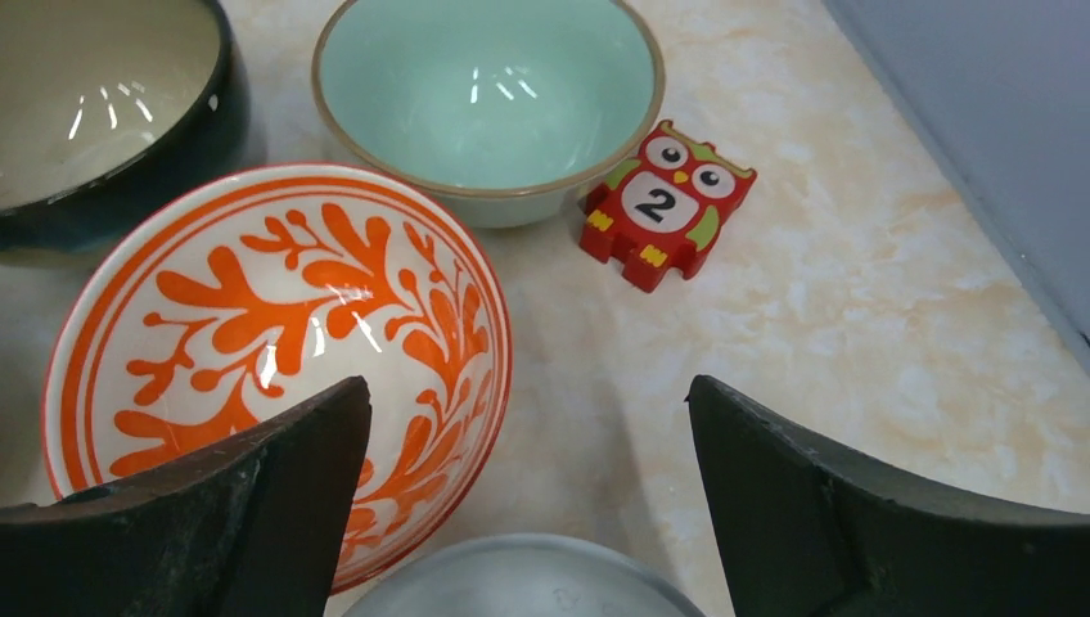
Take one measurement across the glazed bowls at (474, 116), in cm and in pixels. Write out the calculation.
Real size ≈ 10.8 cm
Endpoints: (323, 116), (656, 116)
Size in pixels = 656 − 323 = 333 px
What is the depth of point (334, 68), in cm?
19.1
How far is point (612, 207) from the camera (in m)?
0.220
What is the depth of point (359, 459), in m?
0.136
